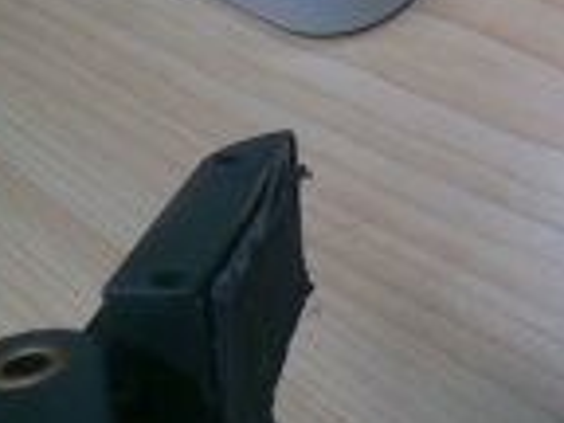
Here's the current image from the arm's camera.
distance from camera to the spot at (424, 56)? -> 17.3 centimeters
distance from camera to the spot at (358, 170)? -> 16.4 centimeters
distance from camera to the spot at (123, 186)? -> 17.7 centimeters
distance from camera to the spot at (558, 95)? -> 16.0 centimeters
distance from camera to the spot at (515, 334)? -> 14.2 centimeters
distance from camera to the spot at (276, 272)? -> 8.8 centimeters
What's the distance between the spot at (358, 170) and the spot at (424, 56)? -> 2.9 centimeters
